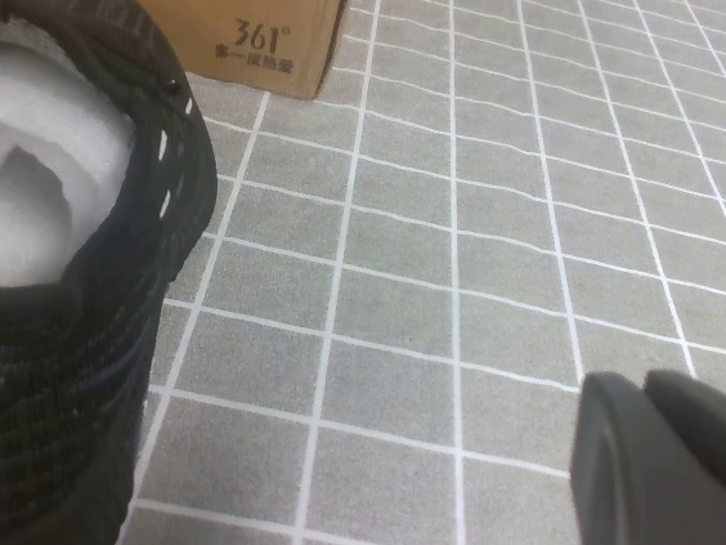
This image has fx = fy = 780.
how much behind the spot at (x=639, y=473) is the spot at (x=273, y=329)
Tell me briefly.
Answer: It's 218 millimetres farther away.
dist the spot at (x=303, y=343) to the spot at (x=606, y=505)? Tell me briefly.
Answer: Straight line: 205 millimetres.
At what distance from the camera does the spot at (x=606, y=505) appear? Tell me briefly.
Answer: 105 millimetres, roughly.
